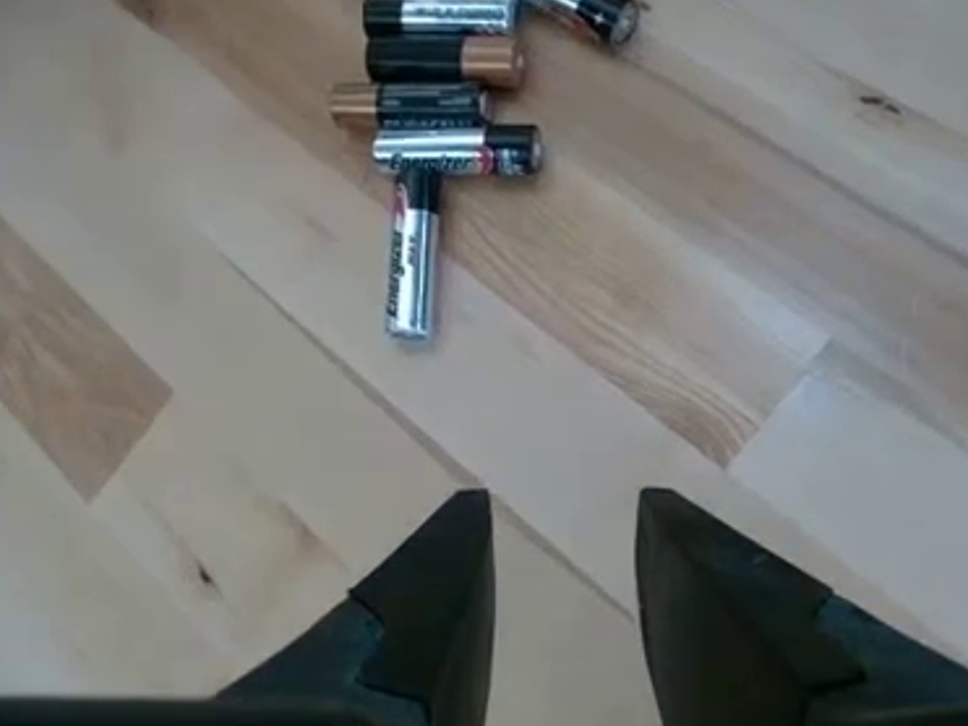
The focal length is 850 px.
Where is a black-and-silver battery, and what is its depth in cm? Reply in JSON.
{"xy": [476, 152], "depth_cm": 24.1}
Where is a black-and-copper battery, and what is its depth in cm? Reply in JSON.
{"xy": [434, 61], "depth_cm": 25.1}
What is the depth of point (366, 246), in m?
0.260
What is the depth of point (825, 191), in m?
0.223
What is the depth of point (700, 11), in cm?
24.3
